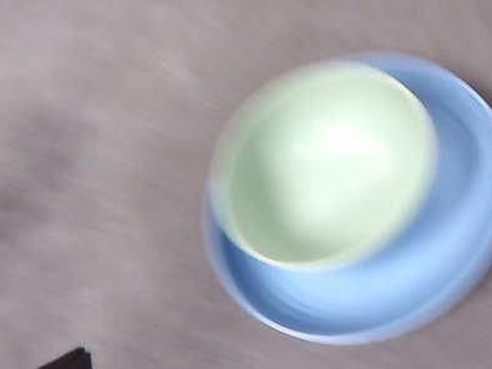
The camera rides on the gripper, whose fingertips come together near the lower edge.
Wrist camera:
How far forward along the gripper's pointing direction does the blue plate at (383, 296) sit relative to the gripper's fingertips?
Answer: about 21.0 cm
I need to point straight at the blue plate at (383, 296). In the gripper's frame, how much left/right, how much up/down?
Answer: right by 5.2 cm, down by 9.5 cm
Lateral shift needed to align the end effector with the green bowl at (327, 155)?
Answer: right by 2.0 cm
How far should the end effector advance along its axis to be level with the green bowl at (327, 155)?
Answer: about 28.8 cm
